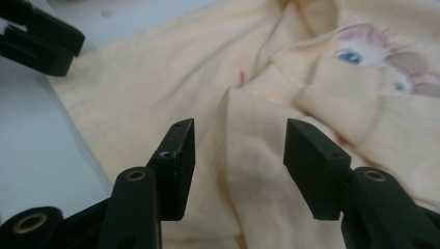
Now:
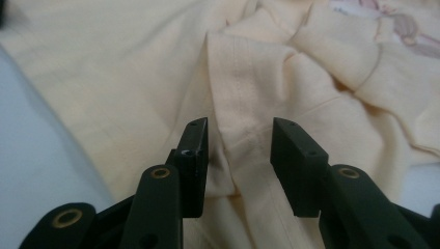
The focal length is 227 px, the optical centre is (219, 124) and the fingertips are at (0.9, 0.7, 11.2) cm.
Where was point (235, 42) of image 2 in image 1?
[249, 101]
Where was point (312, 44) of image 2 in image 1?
[317, 103]
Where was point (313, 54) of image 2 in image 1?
[318, 113]
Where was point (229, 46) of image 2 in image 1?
[244, 105]
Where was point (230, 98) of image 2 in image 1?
[242, 150]
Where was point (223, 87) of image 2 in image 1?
[237, 142]
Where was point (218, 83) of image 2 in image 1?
[232, 138]
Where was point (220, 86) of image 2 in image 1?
[234, 141]
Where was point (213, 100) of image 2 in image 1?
[228, 153]
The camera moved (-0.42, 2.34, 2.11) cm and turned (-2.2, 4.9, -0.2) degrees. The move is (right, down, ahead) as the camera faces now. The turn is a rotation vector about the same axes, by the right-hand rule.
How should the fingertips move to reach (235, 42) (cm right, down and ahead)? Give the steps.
In image 1: (249, 101)
Lens distortion: small
Without the rotation = (249, 101) rotated by (2.2, -4.9, 0.2) degrees = (230, 92)
Parallax in y = 92 - 42 = 50 px
Pixels from centre = 92 - 124 = -32 px
Depth = (focal length × move down - pixels from centre × move ahead) / parallax = (227 × 2.34 - (-32) × 2.11) / 50 = (531.18 - (-67.52)) / 50 = 598.7 / 50 = 12.0 cm
Right of the camera = (x - centre x) × depth / focal length = (235 - 219) × 12.0 / 227 = 0.8 cm
Down from the camera = (y - centre y) × depth / focal length = (42 - 124) × 12.0 / 227 = -4.3 cm
Offset = (right, down, depth) - fingertips = (0.8, -4.3, 12.0) - (0.9, 0.7, 11.2) = (-0.1, -5.0, 0.8) cm
Would closing now pinch that exact spot? no
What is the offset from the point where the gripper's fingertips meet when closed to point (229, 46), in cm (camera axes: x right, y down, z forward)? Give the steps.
In image 1: (244, 105)
Lens distortion: small
Without the rotation = (244, 105) rotated by (2.2, -4.9, 0.2) degrees = (225, 96)
Parallax in y = 96 - 46 = 50 px
Pixels from centre = 96 - 124 = -28 px
Depth = (focal length × move down - pixels from centre × move ahead) / parallax = (227 × 2.34 - (-28) × 2.11) / 50 = (531.18 - (-59.08)) / 50 = 590.26 / 50 = 11.8 cm
Right of the camera = (x - centre x) × depth / focal length = (229 - 219) × 11.8 / 227 = 0.5 cm
Down from the camera = (y - centre y) × depth / focal length = (46 - 124) × 11.8 / 227 = -4.1 cm
Offset = (right, down, depth) - fingertips = (0.5, -4.1, 11.8) - (0.9, 0.7, 11.2) = (-0.4, -4.8, 0.6) cm
Would closing now pinch that exact spot? no
